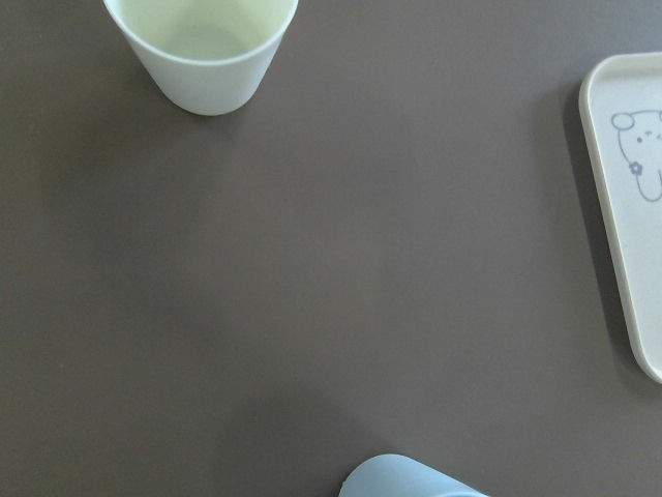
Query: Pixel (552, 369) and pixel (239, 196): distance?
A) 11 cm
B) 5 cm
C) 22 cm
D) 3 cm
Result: C)
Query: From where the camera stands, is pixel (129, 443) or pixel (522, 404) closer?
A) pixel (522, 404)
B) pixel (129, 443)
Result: B)
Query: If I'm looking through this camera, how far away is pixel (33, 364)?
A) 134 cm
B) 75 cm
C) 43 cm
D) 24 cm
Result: D)
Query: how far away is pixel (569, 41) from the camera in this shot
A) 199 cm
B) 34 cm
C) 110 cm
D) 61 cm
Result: B)
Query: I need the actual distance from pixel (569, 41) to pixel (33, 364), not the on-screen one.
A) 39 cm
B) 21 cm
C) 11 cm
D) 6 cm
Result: A)
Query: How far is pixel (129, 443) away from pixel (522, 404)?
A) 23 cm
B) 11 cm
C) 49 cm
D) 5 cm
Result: A)
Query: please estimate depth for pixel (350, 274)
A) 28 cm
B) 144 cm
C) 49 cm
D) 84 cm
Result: A)
